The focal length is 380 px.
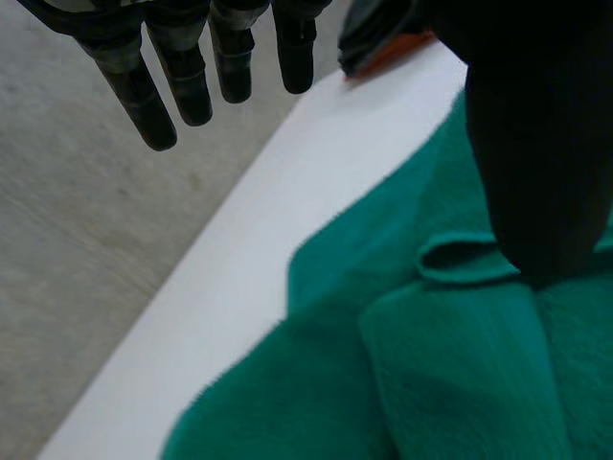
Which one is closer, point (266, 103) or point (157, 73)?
point (157, 73)

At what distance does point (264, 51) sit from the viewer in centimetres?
89.4

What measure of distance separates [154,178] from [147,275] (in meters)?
0.17

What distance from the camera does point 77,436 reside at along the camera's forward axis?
467mm

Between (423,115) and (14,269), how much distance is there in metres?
0.58

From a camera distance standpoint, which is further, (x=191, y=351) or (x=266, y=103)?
(x=266, y=103)

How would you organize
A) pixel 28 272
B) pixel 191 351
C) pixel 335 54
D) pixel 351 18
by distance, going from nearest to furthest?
pixel 191 351 → pixel 28 272 → pixel 351 18 → pixel 335 54

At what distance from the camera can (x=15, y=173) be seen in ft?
1.73

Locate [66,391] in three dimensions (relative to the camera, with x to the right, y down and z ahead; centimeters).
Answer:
(-34.4, 22.6, 53.2)

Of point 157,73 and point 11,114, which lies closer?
point 11,114

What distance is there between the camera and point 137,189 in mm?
642

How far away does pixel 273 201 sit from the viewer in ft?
1.87

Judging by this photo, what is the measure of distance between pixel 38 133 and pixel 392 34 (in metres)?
0.56

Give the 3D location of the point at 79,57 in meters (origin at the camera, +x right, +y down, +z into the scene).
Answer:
(-0.371, -0.285, 0.605)

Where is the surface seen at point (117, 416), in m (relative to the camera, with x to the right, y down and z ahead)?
(-0.220, 0.212, 0.432)

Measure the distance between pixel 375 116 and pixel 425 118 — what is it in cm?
11.4

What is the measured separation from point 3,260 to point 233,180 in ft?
1.33

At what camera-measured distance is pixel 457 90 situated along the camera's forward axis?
1.424 ft

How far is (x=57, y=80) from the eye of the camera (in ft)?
1.90

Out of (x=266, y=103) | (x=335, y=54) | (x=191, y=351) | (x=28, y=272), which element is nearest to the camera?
(x=191, y=351)

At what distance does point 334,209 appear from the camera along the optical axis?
16.79 inches

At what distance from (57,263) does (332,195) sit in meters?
0.42

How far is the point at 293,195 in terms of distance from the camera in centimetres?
53.3
